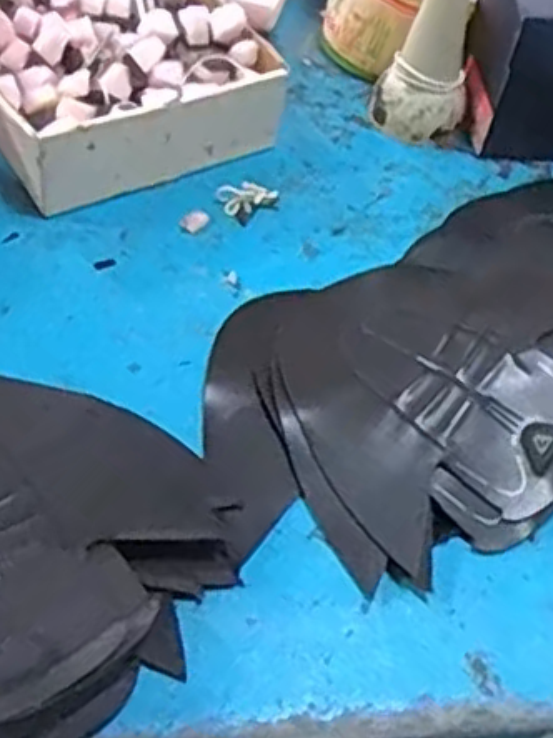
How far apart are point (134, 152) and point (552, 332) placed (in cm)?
27.6

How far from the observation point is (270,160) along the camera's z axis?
0.67 m

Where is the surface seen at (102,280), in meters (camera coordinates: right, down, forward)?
(-0.104, -0.053, 0.578)

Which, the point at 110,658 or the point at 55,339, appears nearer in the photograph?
the point at 110,658

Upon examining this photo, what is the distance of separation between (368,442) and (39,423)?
0.17m

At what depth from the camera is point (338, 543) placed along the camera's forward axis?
48.6cm

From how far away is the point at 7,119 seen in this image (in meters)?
0.58

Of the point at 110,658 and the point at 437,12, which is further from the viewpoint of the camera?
the point at 437,12

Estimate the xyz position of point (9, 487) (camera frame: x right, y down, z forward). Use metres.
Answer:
(-0.122, 0.053, 0.448)

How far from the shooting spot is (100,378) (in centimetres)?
53.7

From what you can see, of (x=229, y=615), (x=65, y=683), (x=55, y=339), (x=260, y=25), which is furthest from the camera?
(x=260, y=25)

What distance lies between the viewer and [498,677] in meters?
0.46

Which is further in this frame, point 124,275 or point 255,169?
point 255,169

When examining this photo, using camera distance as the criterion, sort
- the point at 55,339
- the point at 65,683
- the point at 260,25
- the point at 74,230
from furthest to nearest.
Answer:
the point at 260,25, the point at 74,230, the point at 55,339, the point at 65,683

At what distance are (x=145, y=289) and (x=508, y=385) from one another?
0.22 metres

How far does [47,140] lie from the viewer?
22.05 inches

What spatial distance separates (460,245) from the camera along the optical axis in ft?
1.96

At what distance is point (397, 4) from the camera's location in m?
0.69

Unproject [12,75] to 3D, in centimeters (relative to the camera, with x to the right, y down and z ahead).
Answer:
(-17.2, -19.1, 62.0)

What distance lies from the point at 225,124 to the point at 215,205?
56mm

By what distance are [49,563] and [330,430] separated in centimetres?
16.5

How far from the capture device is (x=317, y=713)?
17.22 inches

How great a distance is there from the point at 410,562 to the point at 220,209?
26.6cm
